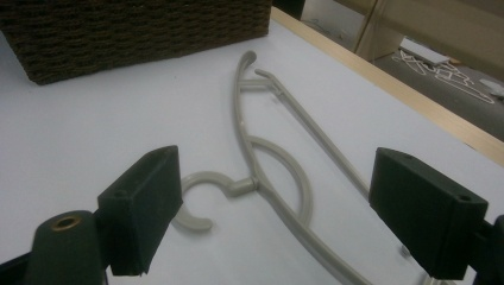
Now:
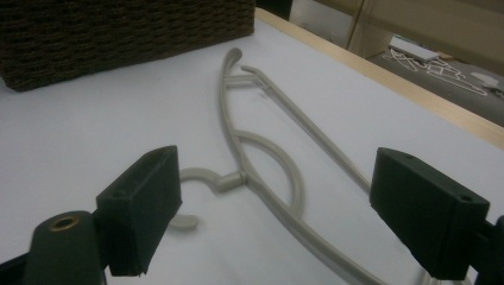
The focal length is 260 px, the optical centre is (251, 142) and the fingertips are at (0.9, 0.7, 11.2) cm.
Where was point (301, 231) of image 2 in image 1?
[308, 239]
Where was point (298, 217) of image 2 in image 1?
[306, 225]
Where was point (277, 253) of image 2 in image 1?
[284, 259]
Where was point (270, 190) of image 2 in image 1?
[279, 197]
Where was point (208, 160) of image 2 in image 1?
[221, 165]
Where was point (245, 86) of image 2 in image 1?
[258, 90]
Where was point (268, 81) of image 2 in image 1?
[281, 87]
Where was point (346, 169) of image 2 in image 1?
[352, 178]
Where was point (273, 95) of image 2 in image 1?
[286, 101]
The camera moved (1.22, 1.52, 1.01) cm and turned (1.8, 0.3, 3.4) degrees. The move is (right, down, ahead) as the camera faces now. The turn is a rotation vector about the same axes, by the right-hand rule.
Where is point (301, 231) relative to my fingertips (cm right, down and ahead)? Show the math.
Match in image 1: (308, 239)
Lens distortion: small
With the camera's turn undone = (308, 239) rotated by (-1.8, -0.3, -3.4) degrees = (313, 245)
Shift in y = 245 - 231 = 14 px
Pixels from centre = 245 - 142 = 103 px
Depth = (focal length * move down - pixels from centre * move ahead) / shift = (260 * 1.52 - 103 * 1.01) / 14 = (395.2 - 104.03) / 14 = 291.17 / 14 = 20.8 cm
Right of the camera = (x - centre x) * depth / focal length = (301 - 251) * 20.8 / 260 = 4.0 cm
Down from the camera = (y - centre y) * depth / focal length = (231 - 142) * 20.8 / 260 = 7.1 cm
From the fingertips = (right, down, depth) - fingertips = (4.0, 7.1, 20.8) - (0.9, 0.7, 11.2) = (3.1, 6.4, 9.6) cm
Is that point where the fingertips would close? no
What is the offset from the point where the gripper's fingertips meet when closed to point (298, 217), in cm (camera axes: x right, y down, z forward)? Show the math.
Match in image 1: (306, 225)
Lens distortion: small
With the camera's turn undone = (306, 225) rotated by (-1.8, -0.3, -3.4) degrees = (310, 231)
Shift in y = 231 - 217 = 14 px
Pixels from centre = 231 - 142 = 89 px
Depth = (focal length * move down - pixels from centre * move ahead) / shift = (260 * 1.52 - 89 * 1.01) / 14 = (395.2 - 89.89) / 14 = 305.31 / 14 = 21.8 cm
Right of the camera = (x - centre x) * depth / focal length = (298 - 251) * 21.8 / 260 = 3.9 cm
Down from the camera = (y - centre y) * depth / focal length = (217 - 142) * 21.8 / 260 = 6.3 cm
From the fingertips = (right, down, depth) - fingertips = (3.9, 6.3, 21.8) - (0.9, 0.7, 11.2) = (3.0, 5.6, 10.6) cm
Is that point where the fingertips would close? no
